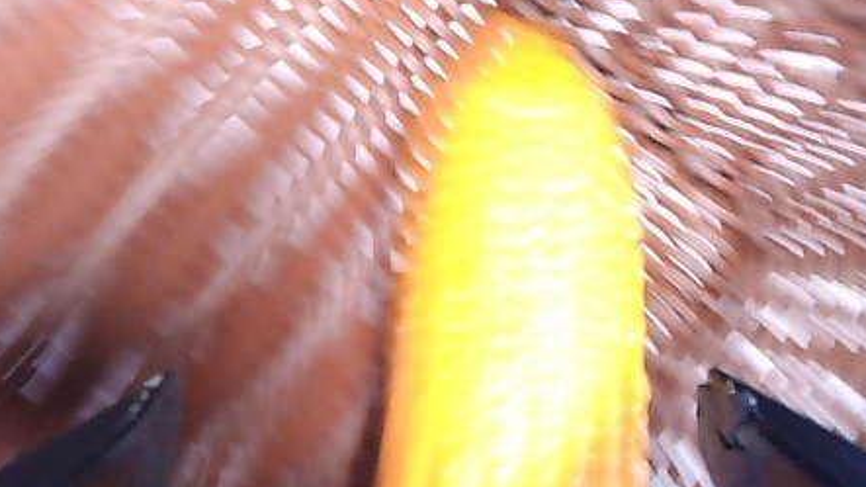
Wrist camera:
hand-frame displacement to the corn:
0.01 metres to the right / 0.00 metres up / 0.01 metres back
